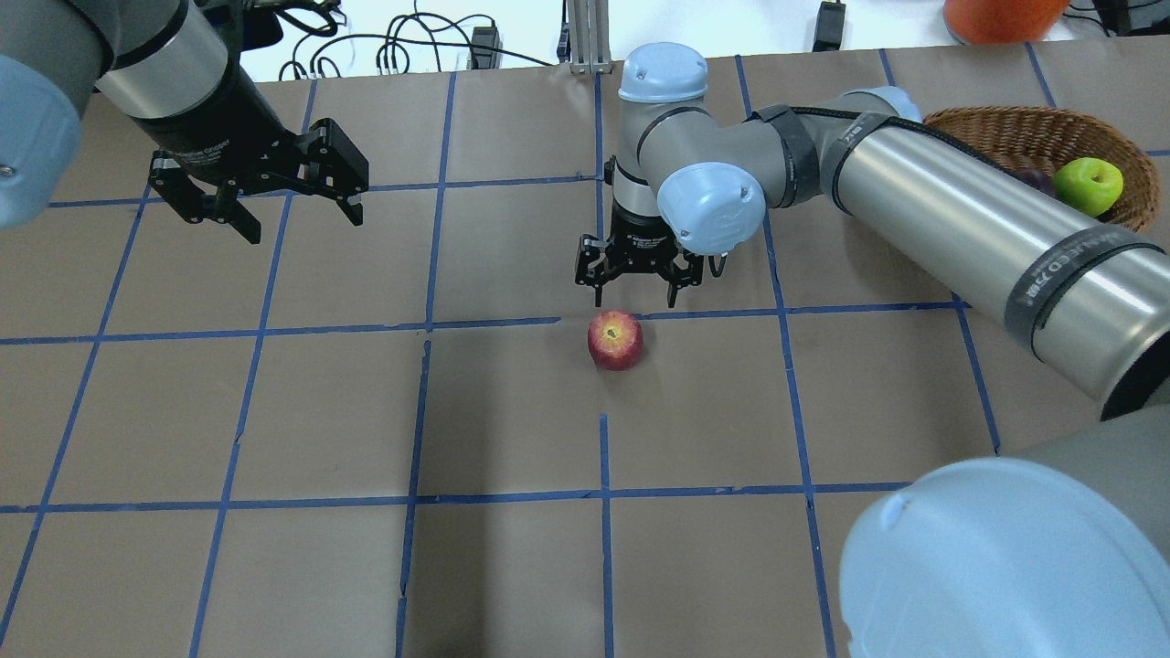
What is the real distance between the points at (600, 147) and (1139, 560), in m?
0.90
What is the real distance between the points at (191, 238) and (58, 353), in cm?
23.6
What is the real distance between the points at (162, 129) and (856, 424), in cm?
76.8
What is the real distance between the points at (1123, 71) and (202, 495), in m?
1.49
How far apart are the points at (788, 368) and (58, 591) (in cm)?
94.6
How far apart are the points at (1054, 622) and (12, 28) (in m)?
0.43
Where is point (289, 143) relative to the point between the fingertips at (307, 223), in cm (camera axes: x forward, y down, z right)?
-9.2, -4.4, 2.7
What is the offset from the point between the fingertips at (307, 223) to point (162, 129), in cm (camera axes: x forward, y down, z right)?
-15.8, -3.3, -2.2
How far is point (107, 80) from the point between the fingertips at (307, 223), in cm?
20.5
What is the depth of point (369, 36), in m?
1.24
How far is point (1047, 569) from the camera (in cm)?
18.4
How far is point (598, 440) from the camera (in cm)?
81.2
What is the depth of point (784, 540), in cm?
75.2
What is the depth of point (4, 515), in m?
0.82
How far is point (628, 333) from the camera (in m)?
0.80
